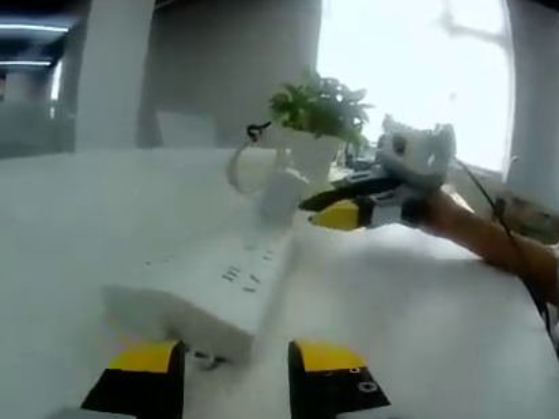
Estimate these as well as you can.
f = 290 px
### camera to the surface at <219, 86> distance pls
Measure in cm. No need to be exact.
The surface at <219, 86> sits about 268 centimetres away.

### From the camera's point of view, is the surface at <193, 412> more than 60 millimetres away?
Yep

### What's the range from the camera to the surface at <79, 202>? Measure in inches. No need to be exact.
Somewhere near 12 inches.

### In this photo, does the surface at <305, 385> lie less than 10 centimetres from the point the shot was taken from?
Yep

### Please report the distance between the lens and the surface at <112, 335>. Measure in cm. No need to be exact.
13 centimetres from the camera.

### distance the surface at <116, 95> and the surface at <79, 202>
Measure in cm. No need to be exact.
Looks like 253 centimetres.

